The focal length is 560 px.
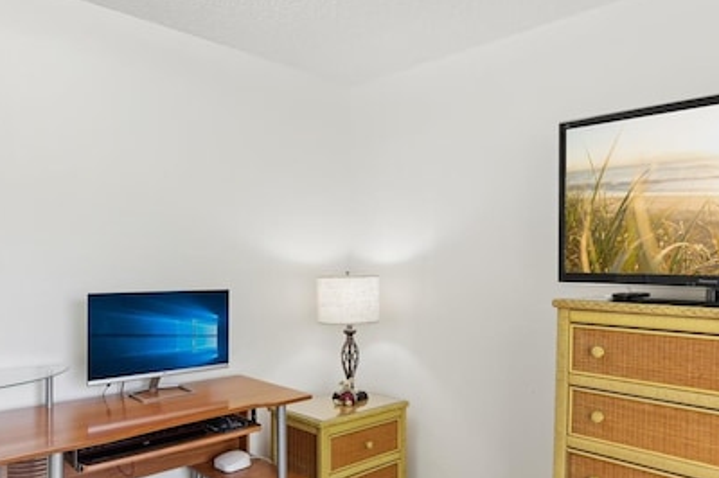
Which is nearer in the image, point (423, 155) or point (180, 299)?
point (180, 299)

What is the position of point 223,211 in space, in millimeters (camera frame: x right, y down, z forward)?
(-711, -142, 3015)

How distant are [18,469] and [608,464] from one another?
2.01 m

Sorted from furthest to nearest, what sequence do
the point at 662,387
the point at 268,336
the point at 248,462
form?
1. the point at 268,336
2. the point at 248,462
3. the point at 662,387

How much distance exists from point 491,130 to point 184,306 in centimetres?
173

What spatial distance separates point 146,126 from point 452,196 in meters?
1.57

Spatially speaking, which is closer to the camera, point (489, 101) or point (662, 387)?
point (662, 387)

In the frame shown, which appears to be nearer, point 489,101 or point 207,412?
point 207,412

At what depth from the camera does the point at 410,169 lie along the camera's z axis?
3.27 metres

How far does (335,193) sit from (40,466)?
2.15 metres

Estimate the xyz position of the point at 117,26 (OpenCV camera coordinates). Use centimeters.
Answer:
(-110, -97, 269)

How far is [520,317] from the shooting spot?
2.68m

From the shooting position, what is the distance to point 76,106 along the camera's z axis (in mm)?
2552

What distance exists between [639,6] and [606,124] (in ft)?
1.80

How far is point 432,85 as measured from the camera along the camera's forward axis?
317 cm

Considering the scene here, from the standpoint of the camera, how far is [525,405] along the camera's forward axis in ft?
8.63

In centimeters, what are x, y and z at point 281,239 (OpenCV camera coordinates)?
(-44, 1, 325)

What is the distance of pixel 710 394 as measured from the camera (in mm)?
1658

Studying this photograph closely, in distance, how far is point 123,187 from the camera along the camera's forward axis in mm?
2667

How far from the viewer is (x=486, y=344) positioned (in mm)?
2829

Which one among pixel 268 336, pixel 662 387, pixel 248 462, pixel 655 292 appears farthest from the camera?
pixel 268 336

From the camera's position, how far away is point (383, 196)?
11.2ft

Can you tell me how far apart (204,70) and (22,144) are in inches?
37.3
